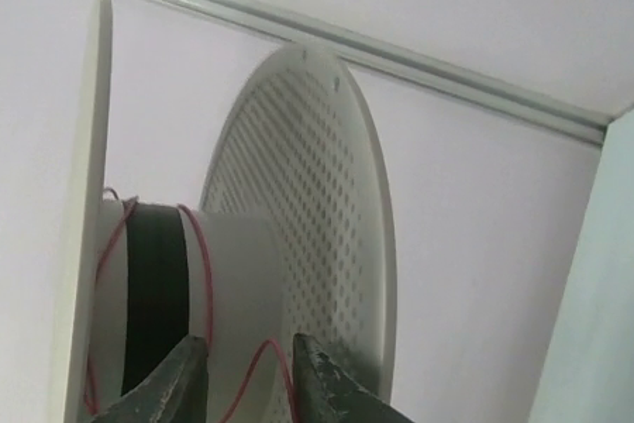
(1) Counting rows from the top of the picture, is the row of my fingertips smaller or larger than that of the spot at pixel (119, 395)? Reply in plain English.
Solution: The row number is smaller for the fingertips.
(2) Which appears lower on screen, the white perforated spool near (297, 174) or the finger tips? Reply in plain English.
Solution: The finger tips are lower in the image.
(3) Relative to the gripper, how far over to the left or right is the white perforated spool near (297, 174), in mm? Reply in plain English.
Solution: Estimate: 14 mm to the right.
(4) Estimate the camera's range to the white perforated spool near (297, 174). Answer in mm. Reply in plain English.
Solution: Close to 172 mm.
